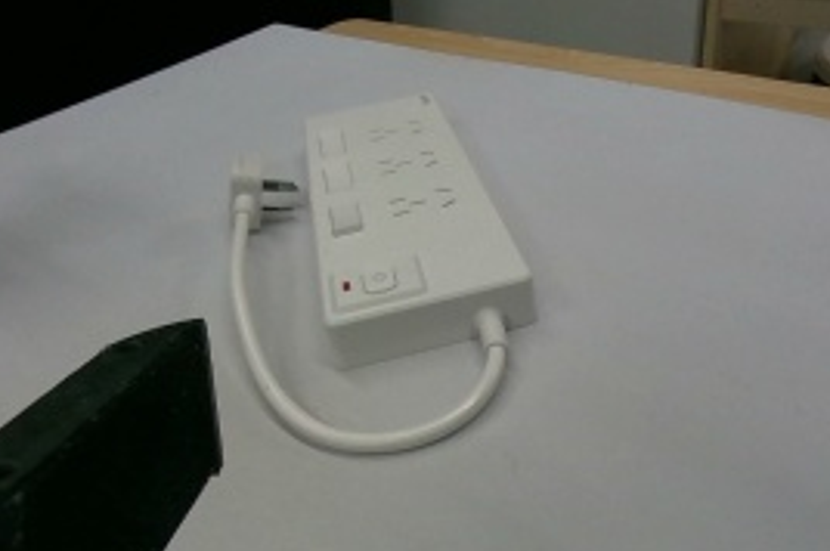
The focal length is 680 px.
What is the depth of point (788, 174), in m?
0.358
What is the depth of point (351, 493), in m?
0.229
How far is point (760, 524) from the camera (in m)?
0.203
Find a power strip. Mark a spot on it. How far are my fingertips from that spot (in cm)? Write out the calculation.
Where the fingertips would meet: pixel (522, 335), depth ≈ 11.2 cm
Power strip: pixel (419, 258), depth ≈ 29.1 cm
Forward = object depth - fingertip depth = 29.1 - 11.2 = 17.9 cm
Right of the fingertips ≈ -3.0 cm
Down from the fingertips ≈ -2.3 cm
Straight-line distance = sqrt(forward^2 + right^2 + down^2) = sqrt(17.9^2 + (-3.0)^2 + (-2.3)^2) = 18.3 cm
